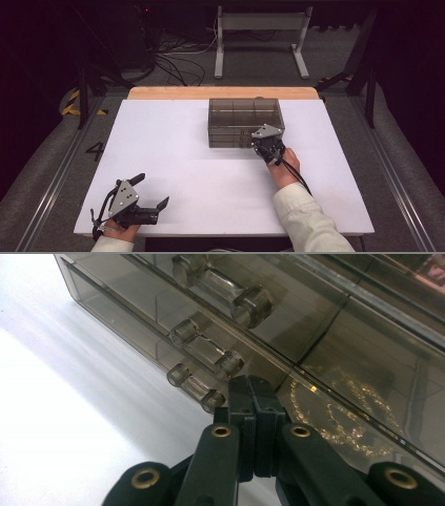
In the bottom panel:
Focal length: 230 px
- closer one? the spot at pixel (x=335, y=376) / the spot at pixel (x=26, y=469)
= spot at pixel (x=335, y=376)
- Compute the depth of the lowest drawer handle at (x=197, y=387) in camera coordinates. I need it in m. Just the number.
= 0.133
- Which is the more distant of the spot at pixel (x=324, y=377) and the spot at pixel (x=83, y=412)?
= spot at pixel (x=83, y=412)
